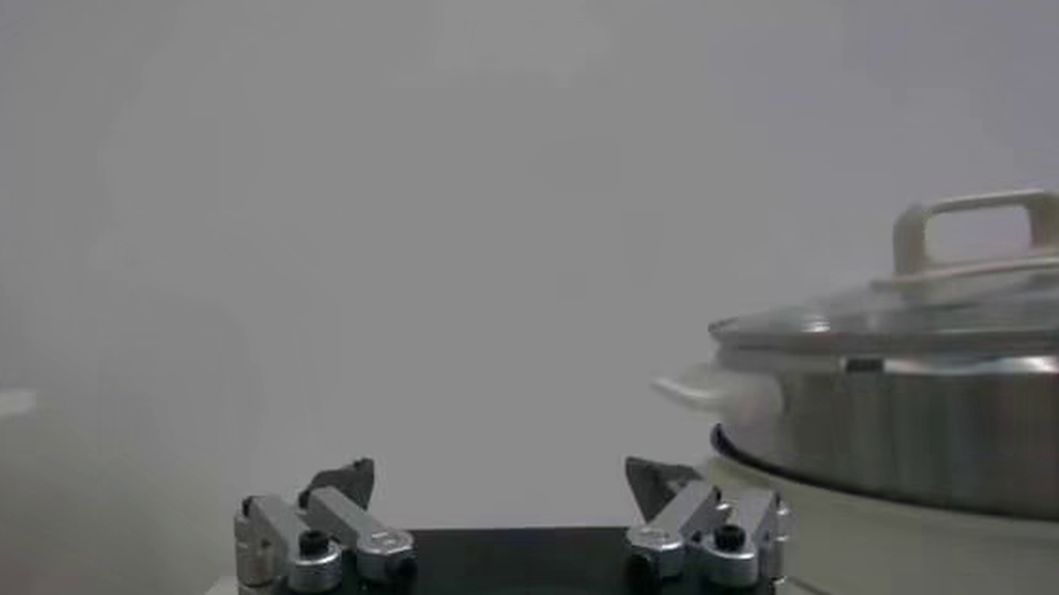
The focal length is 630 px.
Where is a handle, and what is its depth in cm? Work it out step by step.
Location: (741, 395)
Edge pixels: (655, 382), (783, 407)
Apparent size = sqrt((783 - 655)^2 + (407 - 382)^2) = 130 px
True size ≈ 6.7 cm
Distance from the camera = focal length * true size / apparent size = 630 * 6.7 / 130 = 32.5 cm
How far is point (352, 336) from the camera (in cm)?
63.7
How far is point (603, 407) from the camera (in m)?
0.646
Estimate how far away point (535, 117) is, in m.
0.633
